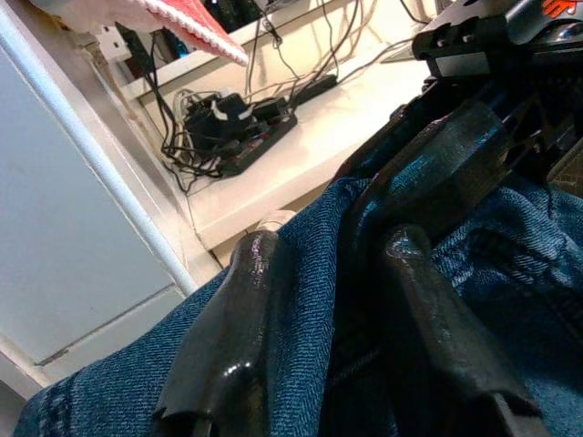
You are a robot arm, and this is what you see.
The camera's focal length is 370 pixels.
more distant of pixel <262, 47> / the black power strip at <245, 136>:
pixel <262, 47>
measured depth of pixel <238, 254> (millimetres):
87
distance camera to pixel <544, 100> (millimetres):
114
measured depth of pixel <138, 342> (millimetres):
102
dist pixel <262, 47> to the black power strip at <245, 136> (millimetres):
271
nearer item, pixel <298, 95> vs pixel <516, 309>:
pixel <516, 309>
sensor-to-pixel <35, 178> distance (millimetres):
240
